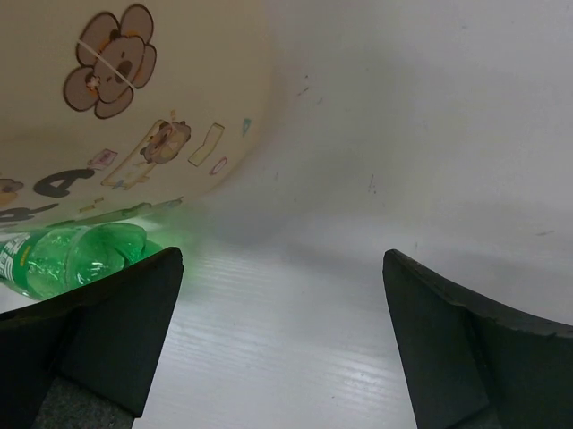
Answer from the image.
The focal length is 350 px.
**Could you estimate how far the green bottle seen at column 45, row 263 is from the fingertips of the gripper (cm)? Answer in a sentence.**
It measures 17.3 centimeters.

